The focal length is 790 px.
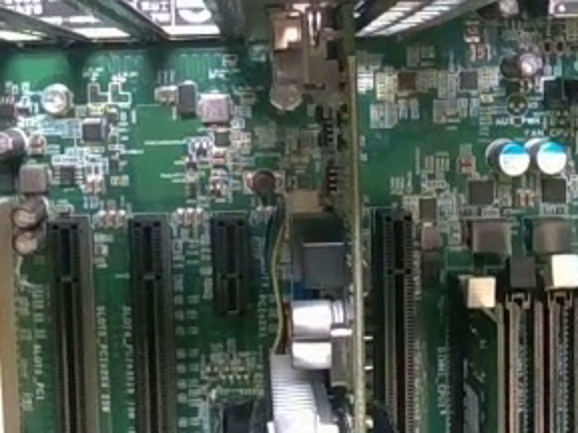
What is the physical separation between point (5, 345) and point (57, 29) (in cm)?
8.4

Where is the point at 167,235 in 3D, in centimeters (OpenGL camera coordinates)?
(-3.1, -0.5, -20.1)

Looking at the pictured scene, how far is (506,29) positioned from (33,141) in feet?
0.408

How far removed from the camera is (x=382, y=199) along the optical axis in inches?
8.12

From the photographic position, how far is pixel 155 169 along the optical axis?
0.664 feet

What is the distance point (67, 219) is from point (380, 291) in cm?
8.1

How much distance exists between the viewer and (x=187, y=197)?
204mm

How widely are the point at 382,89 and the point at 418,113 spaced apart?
1.1 cm

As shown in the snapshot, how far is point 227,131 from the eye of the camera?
20.1 centimetres

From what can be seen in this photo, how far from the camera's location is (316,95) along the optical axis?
0.659 ft

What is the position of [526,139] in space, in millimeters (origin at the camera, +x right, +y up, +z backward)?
(61, 20, -205)

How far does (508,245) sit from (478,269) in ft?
0.033

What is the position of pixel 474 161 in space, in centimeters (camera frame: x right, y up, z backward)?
(4.8, 1.4, -20.6)

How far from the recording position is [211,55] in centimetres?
19.9

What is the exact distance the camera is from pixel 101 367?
0.685 ft

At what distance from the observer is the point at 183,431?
213 mm

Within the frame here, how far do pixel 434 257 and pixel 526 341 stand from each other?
1.23 inches

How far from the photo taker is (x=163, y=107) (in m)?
0.200
